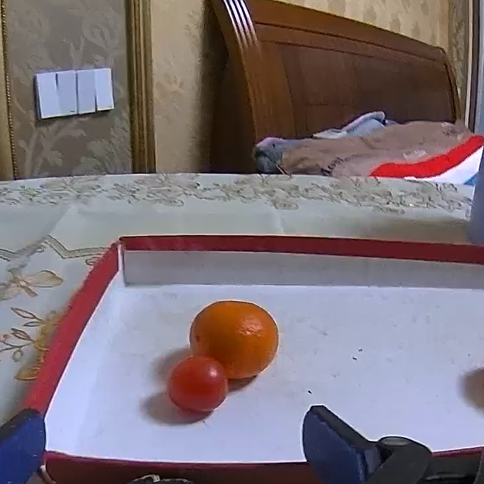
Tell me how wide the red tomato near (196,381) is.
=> Looks like 2.7cm.
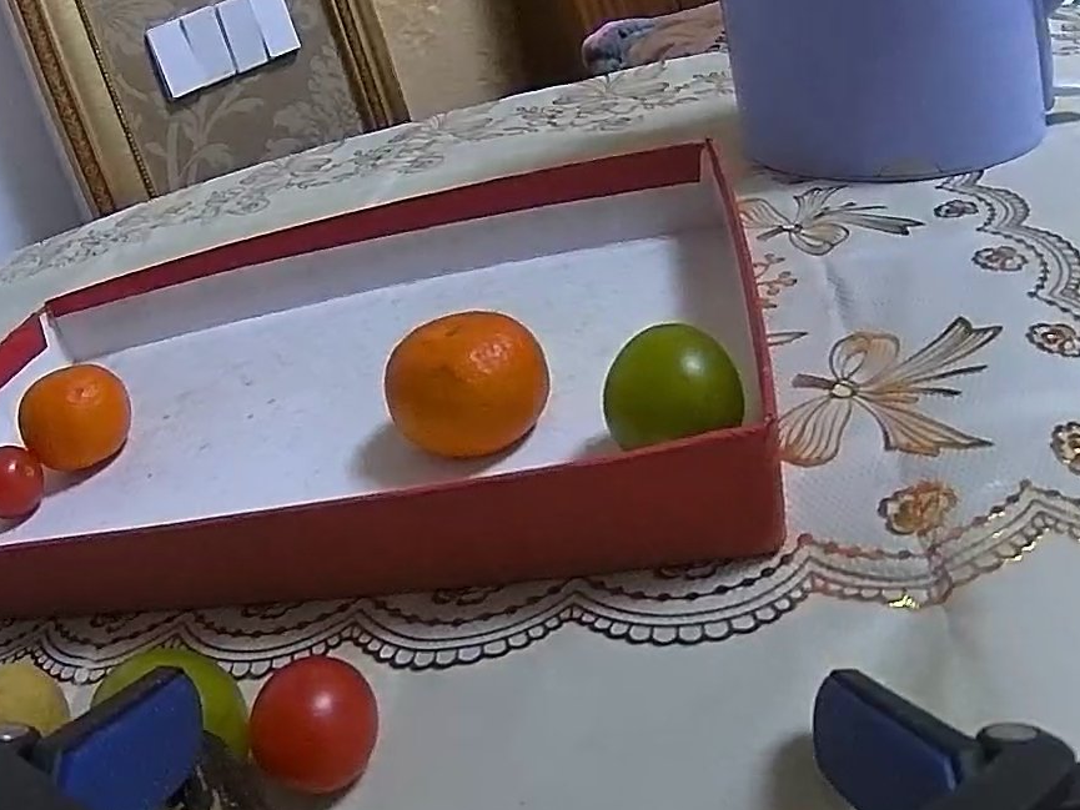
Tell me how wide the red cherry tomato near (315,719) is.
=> Looks like 2.5cm.
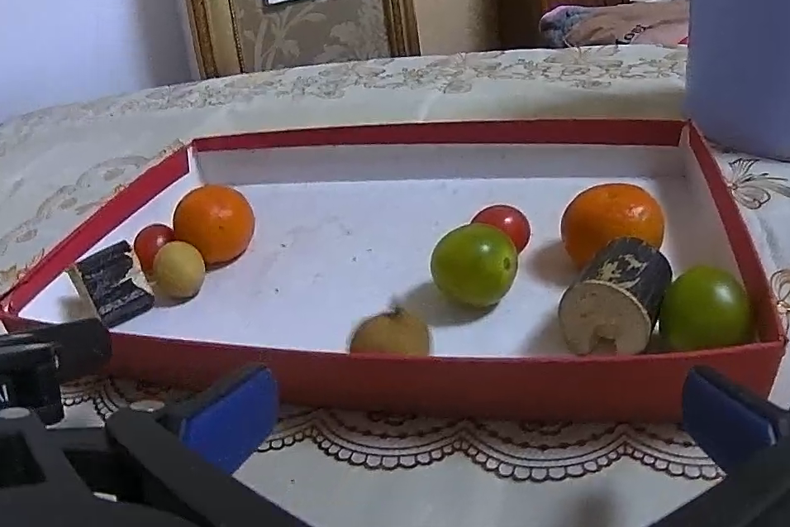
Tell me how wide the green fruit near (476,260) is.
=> Looks like 3.4cm.
